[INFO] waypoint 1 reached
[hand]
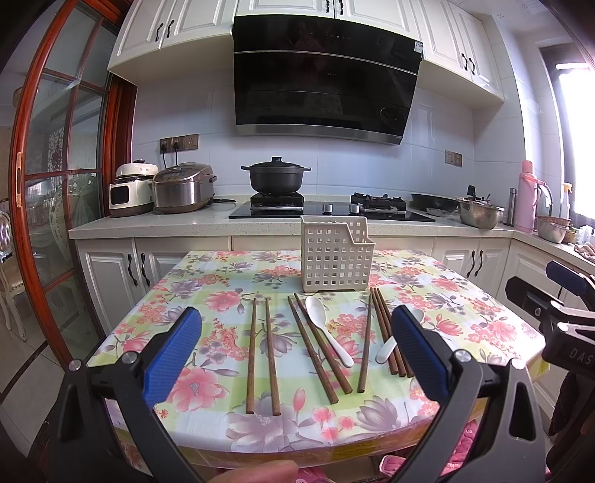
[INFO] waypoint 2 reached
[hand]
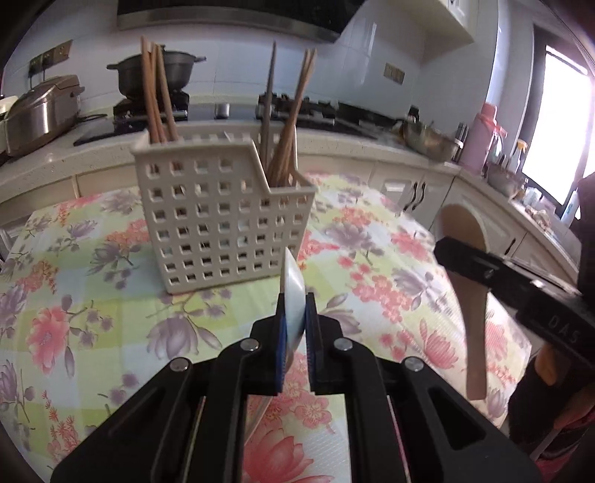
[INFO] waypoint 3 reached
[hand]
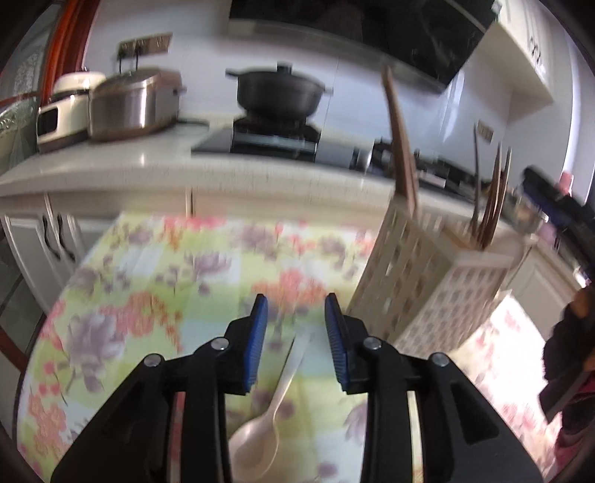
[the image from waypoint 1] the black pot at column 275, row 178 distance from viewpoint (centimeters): 87.7
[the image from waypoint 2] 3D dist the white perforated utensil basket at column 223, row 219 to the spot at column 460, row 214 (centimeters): 16.9
